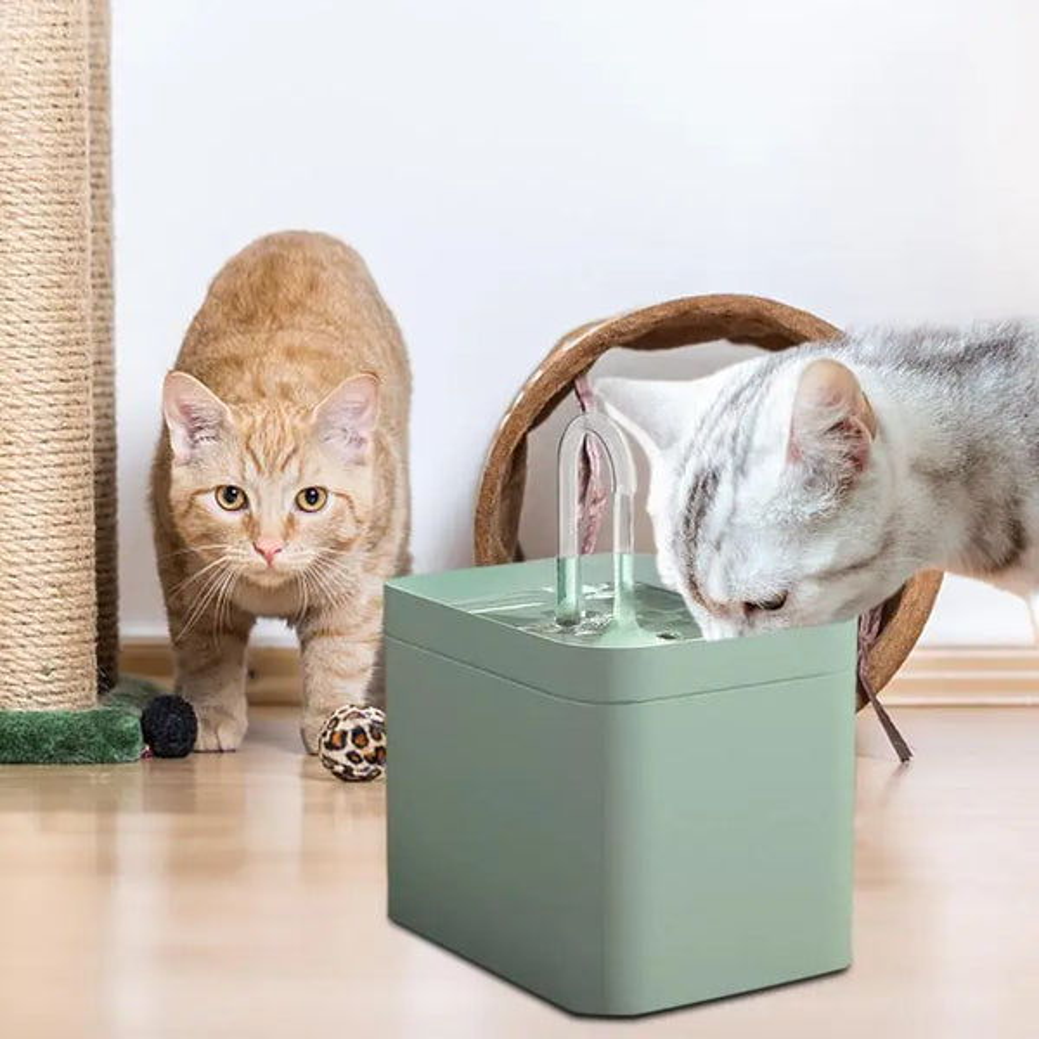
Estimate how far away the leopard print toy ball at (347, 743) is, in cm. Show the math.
Opposite edges: (351, 705), (351, 782)
True span ≈ 8.8 cm
Apparent span = 782 - 705 = 77 px
Focal length ≈ 1980 px
Distance = focal length * true span / apparent span = 1980 * 8.8 / 77 = 226.3 cm
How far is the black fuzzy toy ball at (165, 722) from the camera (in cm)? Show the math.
Opposite edges: (168, 693), (168, 759)
True span ≈ 7.8 cm
Apparent span = 759 - 693 = 66 px
Distance = focal length * true span / apparent span = 1980 * 7.8 / 66 = 234.0 cm
